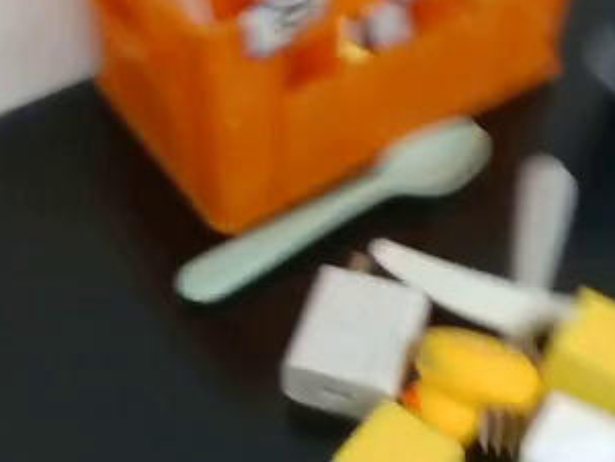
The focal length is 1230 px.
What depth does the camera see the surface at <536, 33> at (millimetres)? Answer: 597 mm
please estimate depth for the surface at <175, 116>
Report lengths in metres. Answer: 0.531 m
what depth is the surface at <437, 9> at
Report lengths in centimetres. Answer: 55.6 cm
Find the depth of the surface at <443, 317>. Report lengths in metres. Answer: 0.537 m
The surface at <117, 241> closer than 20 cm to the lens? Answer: no
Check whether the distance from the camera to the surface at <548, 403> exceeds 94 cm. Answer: no
